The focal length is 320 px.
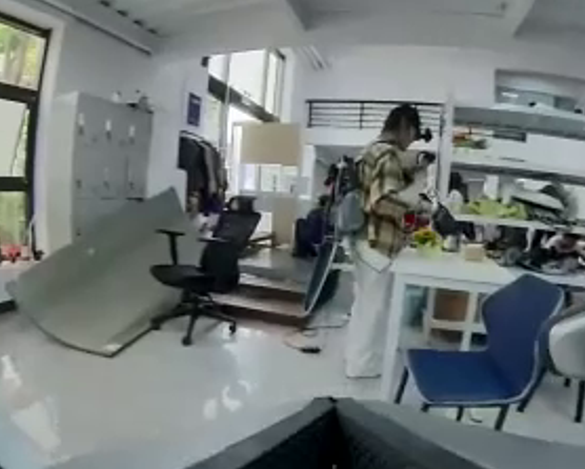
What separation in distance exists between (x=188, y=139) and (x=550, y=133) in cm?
392.8

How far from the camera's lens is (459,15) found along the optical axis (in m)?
2.381

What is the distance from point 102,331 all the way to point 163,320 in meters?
0.492

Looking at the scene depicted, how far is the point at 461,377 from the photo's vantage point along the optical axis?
103.8 centimetres

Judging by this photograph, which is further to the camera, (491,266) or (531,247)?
(531,247)

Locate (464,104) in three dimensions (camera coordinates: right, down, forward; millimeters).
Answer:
(1224, -966, 2030)

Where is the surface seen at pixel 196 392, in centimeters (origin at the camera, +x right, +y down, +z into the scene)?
(-53.0, 84.4, 160.2)

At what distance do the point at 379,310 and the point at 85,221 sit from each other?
98.86 inches

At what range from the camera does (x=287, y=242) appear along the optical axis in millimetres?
4771

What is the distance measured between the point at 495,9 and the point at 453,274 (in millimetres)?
2582

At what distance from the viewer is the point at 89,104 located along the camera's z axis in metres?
2.465

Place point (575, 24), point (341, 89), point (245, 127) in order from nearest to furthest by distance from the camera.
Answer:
point (575, 24), point (245, 127), point (341, 89)

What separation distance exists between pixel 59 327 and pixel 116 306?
1.443ft

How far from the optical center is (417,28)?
253.1cm

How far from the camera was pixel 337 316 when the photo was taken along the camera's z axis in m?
2.770

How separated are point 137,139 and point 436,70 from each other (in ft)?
23.274

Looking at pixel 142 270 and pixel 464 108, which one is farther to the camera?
pixel 142 270

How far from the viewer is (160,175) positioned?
11.206 ft

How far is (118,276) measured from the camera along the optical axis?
8.282 ft

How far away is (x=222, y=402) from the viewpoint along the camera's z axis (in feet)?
4.999

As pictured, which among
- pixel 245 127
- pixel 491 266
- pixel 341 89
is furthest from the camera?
pixel 341 89

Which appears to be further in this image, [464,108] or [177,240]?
[177,240]

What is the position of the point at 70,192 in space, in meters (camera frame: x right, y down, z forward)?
(-1.857, -0.354, 2.432)
